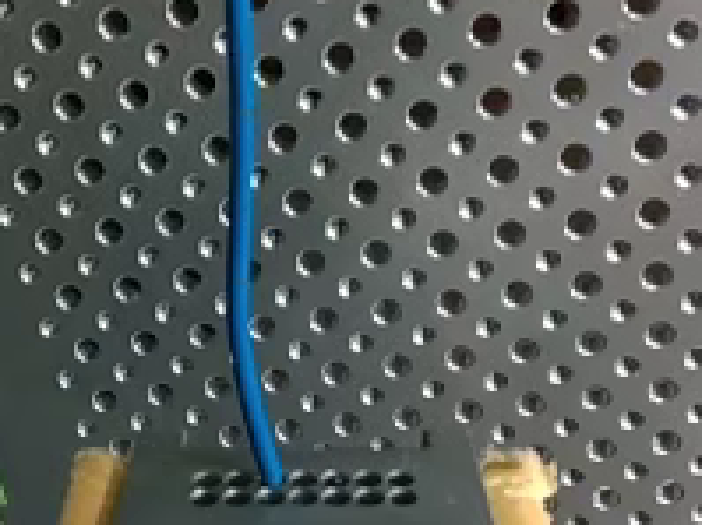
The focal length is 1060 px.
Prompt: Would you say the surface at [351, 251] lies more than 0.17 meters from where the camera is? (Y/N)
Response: Y

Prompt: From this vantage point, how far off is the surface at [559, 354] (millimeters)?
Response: Somewhere near 334 millimeters.

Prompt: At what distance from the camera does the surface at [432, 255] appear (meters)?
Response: The depth is 0.322 meters.

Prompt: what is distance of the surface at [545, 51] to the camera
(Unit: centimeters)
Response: It's about 29.5 centimeters away.

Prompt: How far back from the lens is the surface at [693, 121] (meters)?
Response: Roughly 0.300 meters.

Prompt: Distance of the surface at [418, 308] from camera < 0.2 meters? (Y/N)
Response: N

